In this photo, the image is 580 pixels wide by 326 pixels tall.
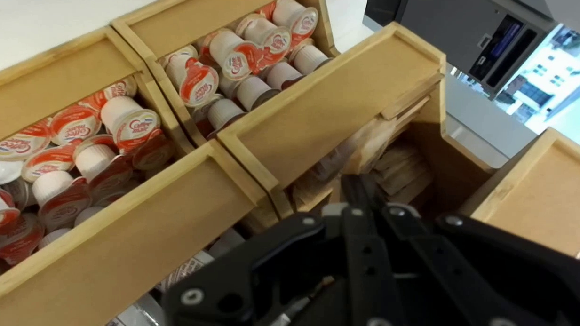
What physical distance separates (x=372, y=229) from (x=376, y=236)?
0.013 m

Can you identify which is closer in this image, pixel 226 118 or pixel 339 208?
pixel 339 208

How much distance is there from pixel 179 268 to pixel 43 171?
0.144 metres

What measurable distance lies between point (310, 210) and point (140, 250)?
4.31 inches

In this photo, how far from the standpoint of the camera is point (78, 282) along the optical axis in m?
0.163

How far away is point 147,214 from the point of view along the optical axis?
0.181 m

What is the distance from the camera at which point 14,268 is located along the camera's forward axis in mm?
161

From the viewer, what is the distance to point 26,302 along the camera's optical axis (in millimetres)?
158

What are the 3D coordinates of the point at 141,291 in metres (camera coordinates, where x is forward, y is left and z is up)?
(0.161, 0.069, -0.060)

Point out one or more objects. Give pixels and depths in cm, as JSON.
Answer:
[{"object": "thin brown sachet", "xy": [365, 156], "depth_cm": 23.4}]

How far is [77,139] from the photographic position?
0.253 m

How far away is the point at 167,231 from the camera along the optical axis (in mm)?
177

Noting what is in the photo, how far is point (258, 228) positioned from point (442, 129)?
174mm

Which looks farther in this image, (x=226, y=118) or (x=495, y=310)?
(x=226, y=118)

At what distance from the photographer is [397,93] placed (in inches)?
8.90

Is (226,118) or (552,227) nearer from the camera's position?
(552,227)

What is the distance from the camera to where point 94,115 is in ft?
0.820

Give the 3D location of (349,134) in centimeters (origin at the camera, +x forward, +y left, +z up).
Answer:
(20.8, -3.6, 1.7)
